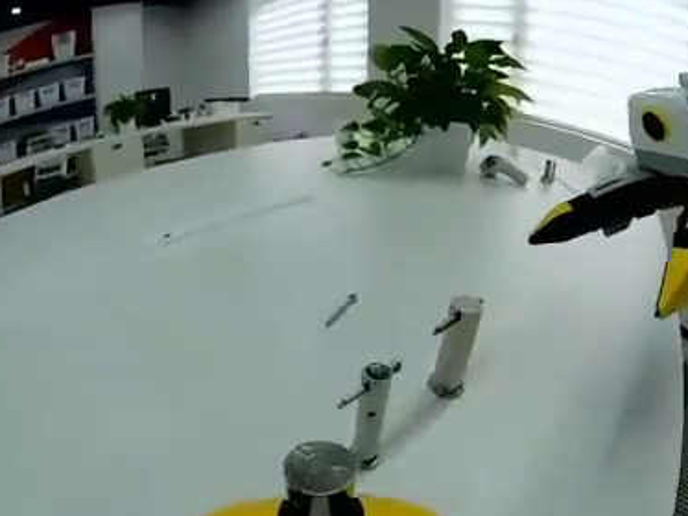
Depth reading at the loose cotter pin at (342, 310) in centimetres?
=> 32.5 cm
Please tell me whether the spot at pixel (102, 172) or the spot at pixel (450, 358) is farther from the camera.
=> the spot at pixel (102, 172)
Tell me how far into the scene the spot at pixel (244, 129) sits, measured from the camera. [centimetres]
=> 318.0 cm
